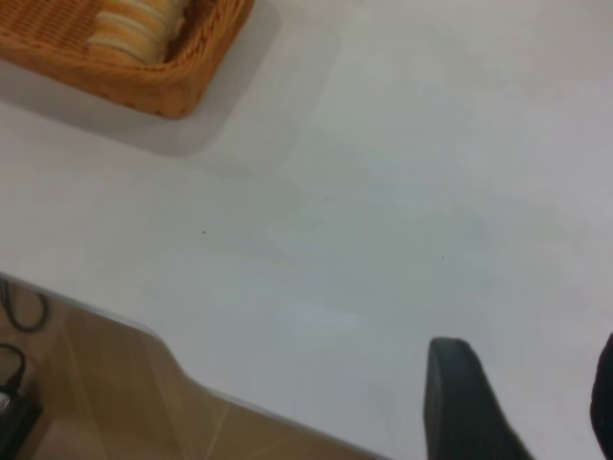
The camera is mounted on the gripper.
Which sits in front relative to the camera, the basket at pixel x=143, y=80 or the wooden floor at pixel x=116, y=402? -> the basket
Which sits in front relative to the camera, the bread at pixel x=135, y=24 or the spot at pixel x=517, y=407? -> the spot at pixel x=517, y=407
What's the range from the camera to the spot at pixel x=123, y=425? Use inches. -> 50.1 in
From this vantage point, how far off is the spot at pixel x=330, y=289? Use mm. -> 449 mm
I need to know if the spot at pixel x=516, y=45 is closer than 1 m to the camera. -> yes
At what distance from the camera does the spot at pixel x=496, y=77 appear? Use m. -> 0.557 m
